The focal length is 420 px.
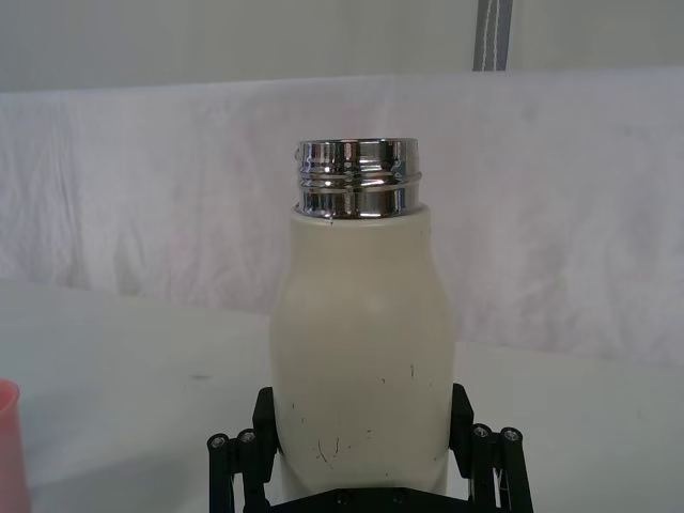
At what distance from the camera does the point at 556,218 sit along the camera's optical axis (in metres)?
0.499

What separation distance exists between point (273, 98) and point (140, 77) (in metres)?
0.508

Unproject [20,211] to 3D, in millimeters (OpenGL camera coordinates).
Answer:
(-579, 93, -744)

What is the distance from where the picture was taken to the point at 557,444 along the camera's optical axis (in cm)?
32.5

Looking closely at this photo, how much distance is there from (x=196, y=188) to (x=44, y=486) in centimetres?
43.4

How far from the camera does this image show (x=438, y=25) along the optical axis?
692mm

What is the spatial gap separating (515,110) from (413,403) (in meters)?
0.449

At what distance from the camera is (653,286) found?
49.0 centimetres

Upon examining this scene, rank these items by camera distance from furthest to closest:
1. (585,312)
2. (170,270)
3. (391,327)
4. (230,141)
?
(170,270) → (230,141) → (585,312) → (391,327)

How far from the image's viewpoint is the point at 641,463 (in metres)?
0.305

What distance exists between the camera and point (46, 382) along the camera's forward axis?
41.0cm

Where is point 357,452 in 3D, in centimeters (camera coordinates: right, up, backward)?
(0.4, -6.1, -13.5)

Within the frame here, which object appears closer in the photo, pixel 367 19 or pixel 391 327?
pixel 391 327

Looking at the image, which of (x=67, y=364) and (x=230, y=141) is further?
(x=230, y=141)

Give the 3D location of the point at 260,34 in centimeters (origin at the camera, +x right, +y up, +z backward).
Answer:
(-16.2, 43.4, -79.3)

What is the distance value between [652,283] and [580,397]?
0.665ft

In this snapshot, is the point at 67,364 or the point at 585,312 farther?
the point at 585,312

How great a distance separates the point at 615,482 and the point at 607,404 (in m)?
0.103

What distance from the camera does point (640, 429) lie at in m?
0.342

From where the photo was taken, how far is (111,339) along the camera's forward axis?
0.500 m

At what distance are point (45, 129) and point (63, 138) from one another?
0.127 ft

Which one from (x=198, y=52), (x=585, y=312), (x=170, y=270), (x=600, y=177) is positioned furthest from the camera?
(x=198, y=52)

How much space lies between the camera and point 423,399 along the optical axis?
13.6cm
